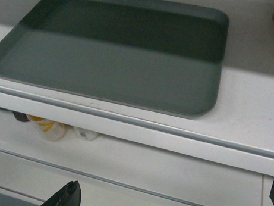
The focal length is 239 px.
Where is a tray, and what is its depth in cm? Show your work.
Location: (114, 52)
Opposite edges: (13, 28), (221, 67)
Size in pixels = sqrt((221 - 13)**2 + (67 - 28)**2) = 212 px
True size ~ 35.1 cm
Distance from the camera = focal length * true size / size in pixels = 239 * 35.1 / 212 = 39.6 cm
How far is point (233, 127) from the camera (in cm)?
30.4
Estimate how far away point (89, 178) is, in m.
0.59
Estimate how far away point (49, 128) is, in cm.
57.7
